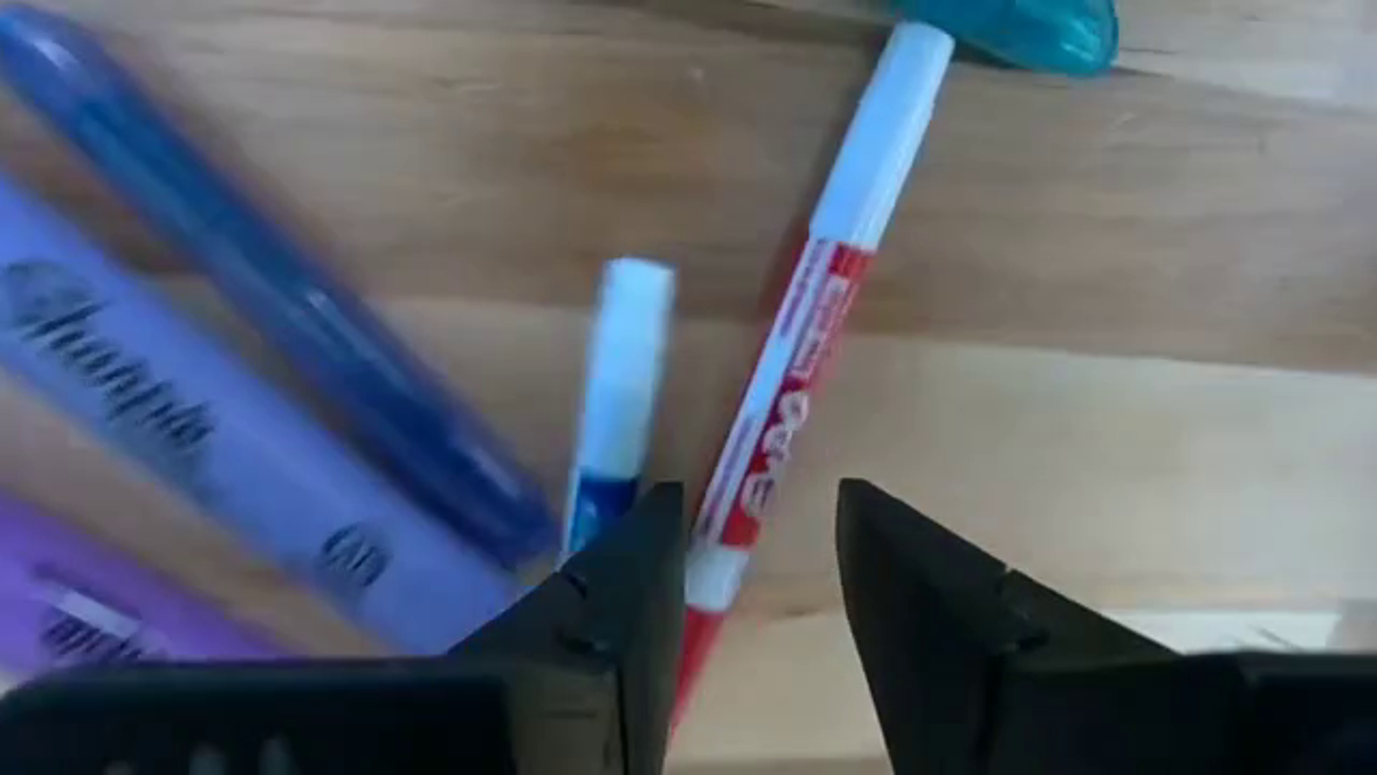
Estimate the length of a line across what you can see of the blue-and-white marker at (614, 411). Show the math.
Real size ≈ 1.1 cm
Opposite edges: (585, 407), (655, 417)
Size in the image = √((655 − 585)² + (417 − 407)²) = 71 px
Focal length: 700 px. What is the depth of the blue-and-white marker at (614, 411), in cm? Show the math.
Depth = focal length × real size ÷ size in the image = 700 × 1.1 ÷ 71 = 10.8 cm
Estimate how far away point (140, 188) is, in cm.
8.5
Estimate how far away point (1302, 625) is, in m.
0.16
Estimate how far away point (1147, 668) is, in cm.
4.2
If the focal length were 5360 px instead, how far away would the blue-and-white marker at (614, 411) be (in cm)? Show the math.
Depth = focal length × real size ÷ size in the image = 5360 × 1.1 ÷ 71 = 83.0 cm
